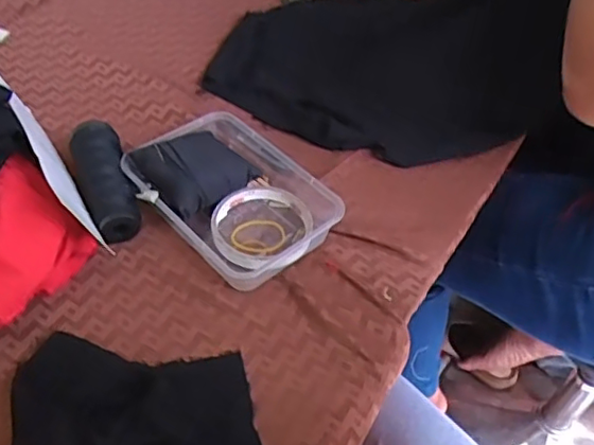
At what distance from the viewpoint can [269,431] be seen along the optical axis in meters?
0.427

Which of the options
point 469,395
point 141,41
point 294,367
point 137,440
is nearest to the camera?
point 137,440

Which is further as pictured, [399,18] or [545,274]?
[399,18]

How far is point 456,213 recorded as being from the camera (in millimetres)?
581

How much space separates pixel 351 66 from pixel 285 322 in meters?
0.378

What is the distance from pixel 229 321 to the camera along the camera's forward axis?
48.4 cm

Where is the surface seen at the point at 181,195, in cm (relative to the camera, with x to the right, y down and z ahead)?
(-9.6, -2.2, 52.7)

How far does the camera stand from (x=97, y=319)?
1.565ft

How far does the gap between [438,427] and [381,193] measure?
221mm

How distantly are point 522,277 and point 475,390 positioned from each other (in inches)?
21.00

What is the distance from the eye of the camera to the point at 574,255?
25.95 inches

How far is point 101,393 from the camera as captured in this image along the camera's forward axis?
41.8 cm

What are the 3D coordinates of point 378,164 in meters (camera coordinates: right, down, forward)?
(0.079, -0.056, 0.616)

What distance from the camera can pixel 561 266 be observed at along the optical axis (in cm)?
66.2

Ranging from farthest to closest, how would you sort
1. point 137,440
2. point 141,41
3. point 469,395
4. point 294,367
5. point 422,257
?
point 469,395, point 141,41, point 422,257, point 294,367, point 137,440

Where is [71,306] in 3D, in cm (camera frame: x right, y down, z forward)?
(-17.1, 6.4, 48.3)

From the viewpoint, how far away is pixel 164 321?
48.1 centimetres

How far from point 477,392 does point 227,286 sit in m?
0.794

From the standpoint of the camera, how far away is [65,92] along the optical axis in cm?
65.3

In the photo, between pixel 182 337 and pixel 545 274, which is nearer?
pixel 182 337

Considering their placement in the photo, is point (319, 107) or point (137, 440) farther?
point (319, 107)

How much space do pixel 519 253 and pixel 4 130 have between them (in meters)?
0.516

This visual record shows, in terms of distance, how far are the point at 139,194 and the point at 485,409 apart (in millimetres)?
853
